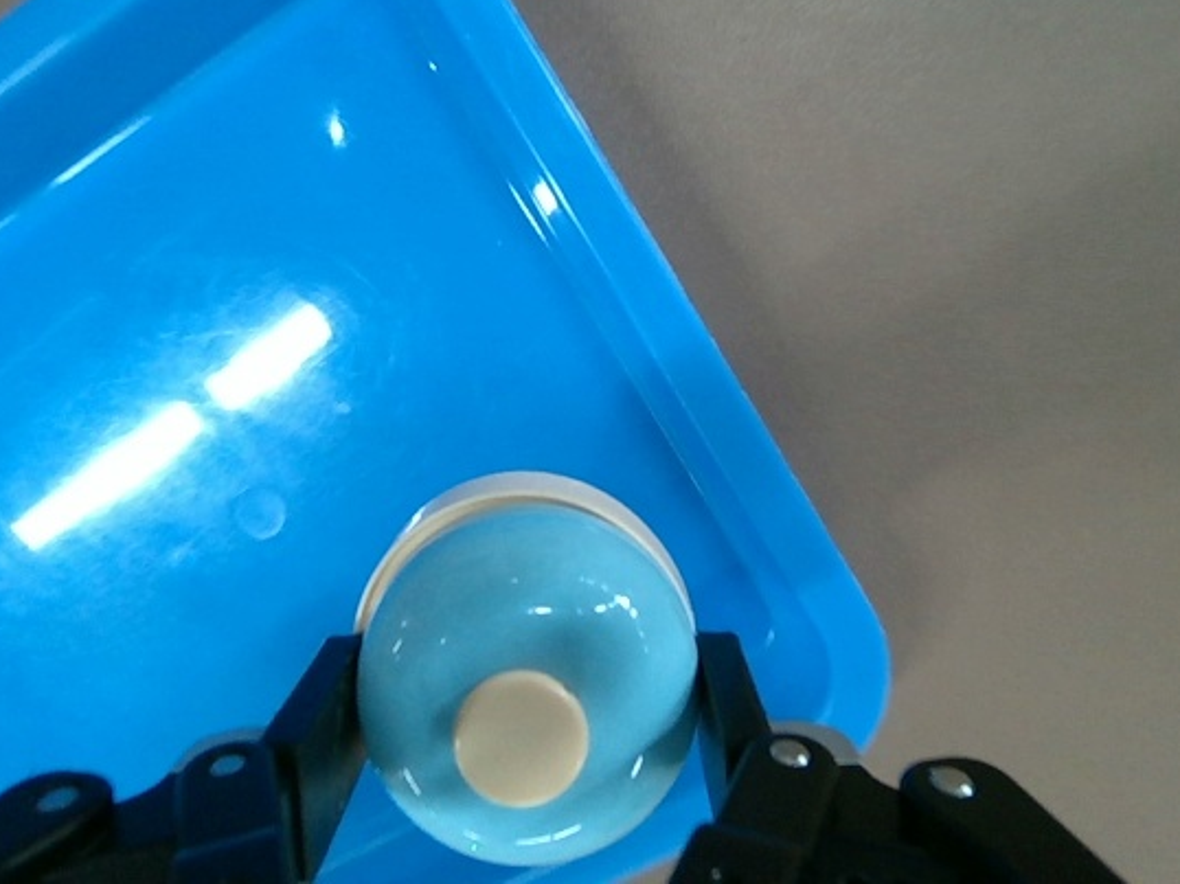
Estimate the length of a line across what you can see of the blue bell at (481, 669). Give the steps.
True size ≈ 5.1 cm
Edges: (360, 669), (694, 669)
Size in the image = 694 - 360 = 334 px
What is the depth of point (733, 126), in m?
0.219
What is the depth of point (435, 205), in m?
0.220
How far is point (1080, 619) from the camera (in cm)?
23.5
